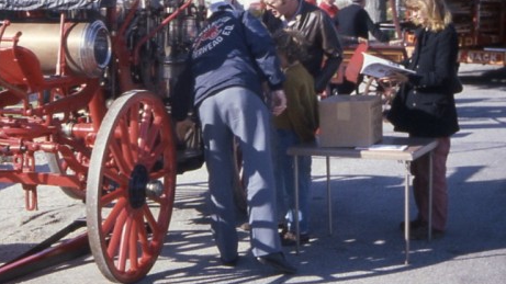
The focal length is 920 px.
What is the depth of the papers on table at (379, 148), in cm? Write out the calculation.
Opposite edges: (356, 148), (406, 148)
Real span ~ 34.3 cm
Span in pixels = 406 - 356 = 50 px
Depth = focal length * real span / span in pixels = 920 * 34.3 / 50 = 631.1 cm
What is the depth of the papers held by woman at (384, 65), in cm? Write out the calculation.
Opposite edges: (362, 55), (415, 74)
Real span ~ 40.2 cm
Span in pixels = sqrt((415 - 362)**2 + (74 - 55)**2) = 56 px
Depth = focal length * real span / span in pixels = 920 * 40.2 / 56 = 660.4 cm
